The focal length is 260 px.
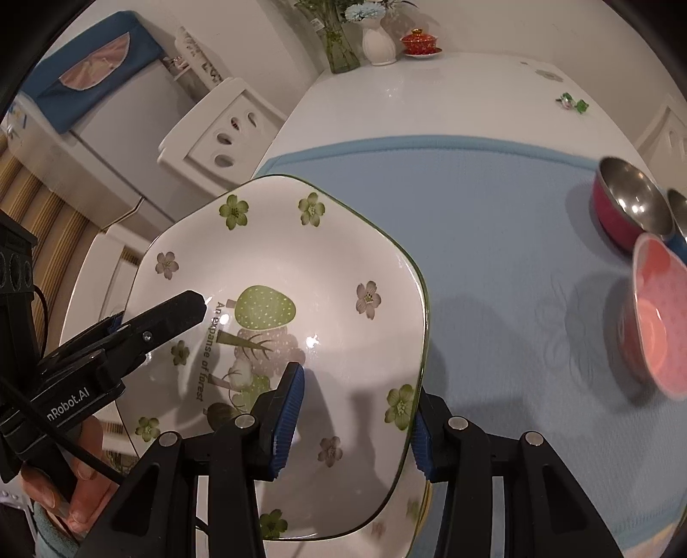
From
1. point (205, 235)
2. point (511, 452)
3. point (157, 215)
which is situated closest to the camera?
point (511, 452)

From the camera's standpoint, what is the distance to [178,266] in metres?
0.16

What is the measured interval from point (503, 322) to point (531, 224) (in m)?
0.12

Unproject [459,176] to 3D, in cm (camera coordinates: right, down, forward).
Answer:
(13.4, -15.0, 26.4)

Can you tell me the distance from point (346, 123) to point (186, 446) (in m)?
0.52

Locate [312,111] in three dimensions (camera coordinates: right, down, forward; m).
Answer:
(-0.075, -0.439, 0.484)

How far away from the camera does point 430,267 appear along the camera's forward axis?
23.8 centimetres

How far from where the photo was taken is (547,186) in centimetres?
22.1

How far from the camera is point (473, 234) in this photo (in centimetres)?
23.4

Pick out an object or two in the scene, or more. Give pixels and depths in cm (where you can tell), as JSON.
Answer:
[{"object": "small fridge", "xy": [112, 142]}, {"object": "magenta steel-lined bowl", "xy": [627, 206]}, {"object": "pink dotted bowl", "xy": [657, 317]}, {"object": "plate", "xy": [343, 257], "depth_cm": 12.5}]

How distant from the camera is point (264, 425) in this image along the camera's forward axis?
7.7 centimetres

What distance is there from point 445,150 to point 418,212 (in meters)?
0.12

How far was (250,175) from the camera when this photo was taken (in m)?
0.52

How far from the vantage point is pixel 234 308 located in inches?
5.93

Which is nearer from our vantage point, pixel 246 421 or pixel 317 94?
pixel 246 421

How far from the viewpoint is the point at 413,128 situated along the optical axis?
343 mm

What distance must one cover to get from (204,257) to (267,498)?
0.493ft
